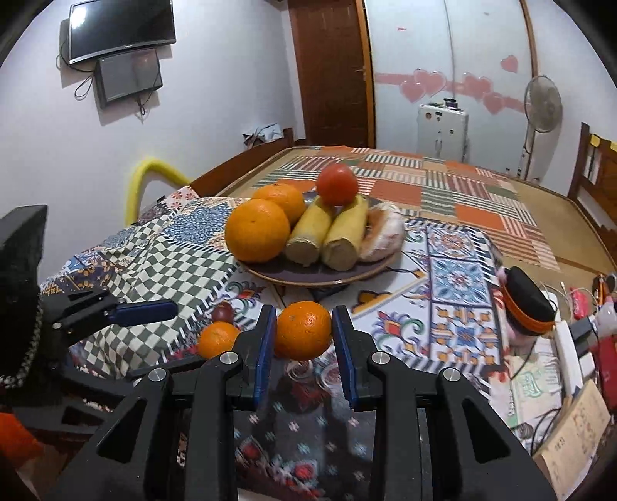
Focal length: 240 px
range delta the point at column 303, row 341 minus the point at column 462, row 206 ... -555 millimetres.
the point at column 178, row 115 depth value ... 1212 millimetres.
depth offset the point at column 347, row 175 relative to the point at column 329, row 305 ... 33 millimetres.
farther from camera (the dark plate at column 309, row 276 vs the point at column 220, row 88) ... The point at column 220, row 88.
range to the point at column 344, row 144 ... 2572 millimetres.
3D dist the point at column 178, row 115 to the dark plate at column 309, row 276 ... 1585 millimetres.
